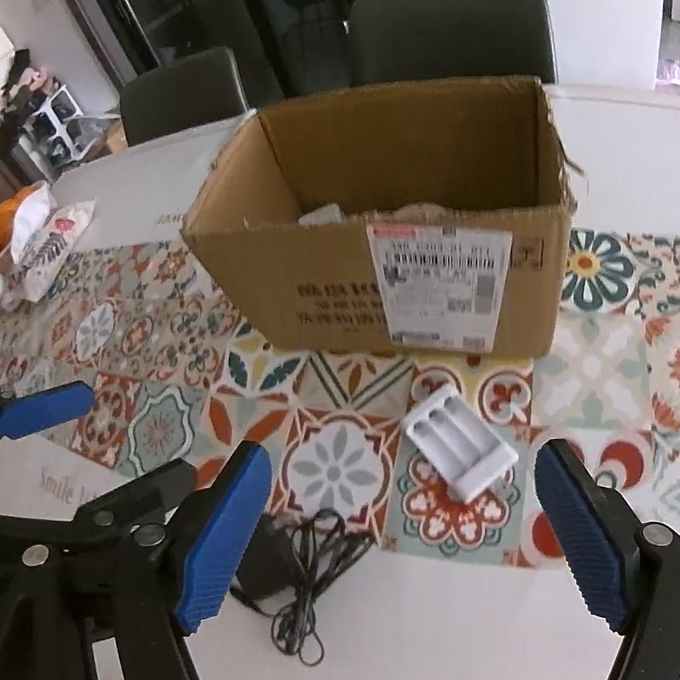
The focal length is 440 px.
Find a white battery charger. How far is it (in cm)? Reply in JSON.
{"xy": [460, 444], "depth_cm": 29.3}
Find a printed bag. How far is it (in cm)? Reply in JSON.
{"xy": [50, 242], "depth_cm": 52.9}
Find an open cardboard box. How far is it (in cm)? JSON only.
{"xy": [396, 284], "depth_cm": 26.2}
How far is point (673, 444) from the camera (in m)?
0.263
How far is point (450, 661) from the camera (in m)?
0.222
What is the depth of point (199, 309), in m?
0.425
